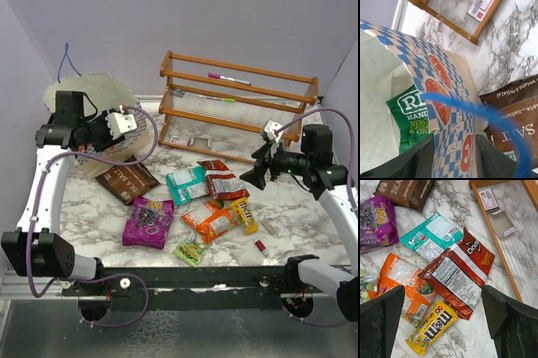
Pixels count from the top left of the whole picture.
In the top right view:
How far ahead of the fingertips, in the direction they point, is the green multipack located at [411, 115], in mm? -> 192 mm.
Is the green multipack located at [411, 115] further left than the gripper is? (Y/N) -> Y.
